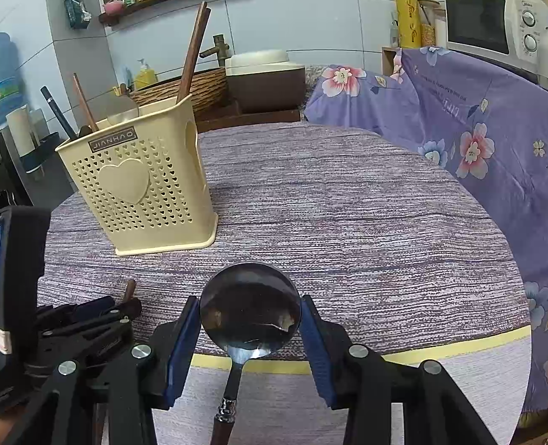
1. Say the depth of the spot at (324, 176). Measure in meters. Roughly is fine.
The depth is 0.38 m.
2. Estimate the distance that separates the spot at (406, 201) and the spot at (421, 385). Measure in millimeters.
The distance is about 290 mm.
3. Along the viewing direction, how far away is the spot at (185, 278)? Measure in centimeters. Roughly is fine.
Somewhere near 25 cm.
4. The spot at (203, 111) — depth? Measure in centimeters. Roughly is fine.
Close to 79 cm.
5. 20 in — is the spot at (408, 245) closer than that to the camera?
Yes.
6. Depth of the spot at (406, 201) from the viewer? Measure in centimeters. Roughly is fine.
Maybe 31 cm.
